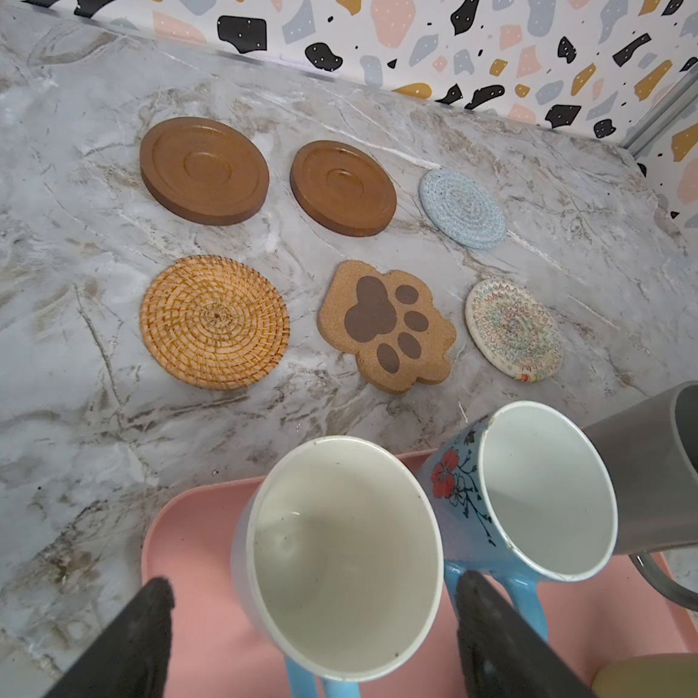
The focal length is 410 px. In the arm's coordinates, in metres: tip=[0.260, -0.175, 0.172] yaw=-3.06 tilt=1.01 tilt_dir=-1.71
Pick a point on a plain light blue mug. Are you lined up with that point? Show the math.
Plain light blue mug: at (342, 551)
Where the gripper would land, going straight down: (261, 599)
Error right in the image: about 0.062 m
Error up in the image: about 0.024 m
Image right, in the arm's axes = (cos(yaw), sin(yaw)) = (cos(-3.06), sin(-3.06)) = (-0.997, -0.082)
Image up, in the arm's axes = (-sin(yaw), cos(yaw)) = (0.082, -0.997)
Move = error right * image right + error up * image up = 0.062 * (-0.997, -0.082) + 0.024 * (0.082, -0.997) = (-0.060, -0.029) m
Target = tip + move = (0.260, -0.175) + (-0.060, -0.029) = (0.200, -0.204) m
Length of the move = sqrt((-0.060)^2 + (-0.029)^2) = 0.067 m
Lined up (within 0.02 m)? 0.067 >= 0.02, so no
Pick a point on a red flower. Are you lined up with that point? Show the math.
Red flower: at (445, 474)
Where the gripper would land, going straight down: (261, 599)
Error right in the image: about 0.100 m
Error up in the image: about 0.054 m
Image right, in the arm's axes = (cos(yaw), sin(yaw)) = (cos(-3.06), sin(-3.06)) = (-0.997, -0.082)
Image up, in the arm's axes = (-sin(yaw), cos(yaw)) = (0.082, -0.997)
Move = error right * image right + error up * image up = 0.100 * (-0.997, -0.082) + 0.054 * (0.082, -0.997) = (-0.095, -0.062) m
Target = tip + move = (0.260, -0.175) + (-0.095, -0.062) = (0.165, -0.237) m
Length of the move = sqrt((-0.095)^2 + (-0.062)^2) = 0.113 m
Lined up (within 0.02 m)? 0.113 >= 0.02, so no
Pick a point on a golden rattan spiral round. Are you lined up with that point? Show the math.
Golden rattan spiral round: at (213, 322)
Where the gripper would land, going straight down: (261, 599)
Error right in the image: about -0.024 m
Error up in the image: about 0.166 m
Image right, in the arm's axes = (cos(yaw), sin(yaw)) = (cos(-3.06), sin(-3.06)) = (-0.997, -0.082)
Image up, in the arm's axes = (-sin(yaw), cos(yaw)) = (0.082, -0.997)
Move = error right * image right + error up * image up = -0.024 * (-0.997, -0.082) + 0.166 * (0.082, -0.997) = (0.038, -0.164) m
Target = tip + move = (0.260, -0.175) + (0.038, -0.164) = (0.298, -0.339) m
Length of the move = sqrt(0.038^2 + (-0.164)^2) = 0.168 m
Lined up (within 0.02 m)? 0.168 >= 0.02, so no
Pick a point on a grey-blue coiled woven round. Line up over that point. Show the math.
Grey-blue coiled woven round: at (462, 207)
Where the gripper would land, going straight down: (261, 599)
Error right in the image: about 0.222 m
Error up in the image: about 0.354 m
Image right, in the arm's axes = (cos(yaw), sin(yaw)) = (cos(-3.06), sin(-3.06)) = (-0.997, -0.082)
Image up, in the arm's axes = (-sin(yaw), cos(yaw)) = (0.082, -0.997)
Move = error right * image right + error up * image up = 0.222 * (-0.997, -0.082) + 0.354 * (0.082, -0.997) = (-0.192, -0.371) m
Target = tip + move = (0.260, -0.175) + (-0.192, -0.371) = (0.068, -0.546) m
Length of the move = sqrt((-0.192)^2 + (-0.371)^2) = 0.418 m
Lined up before the move (within 0.02 m)? 0.418 >= 0.02, so no
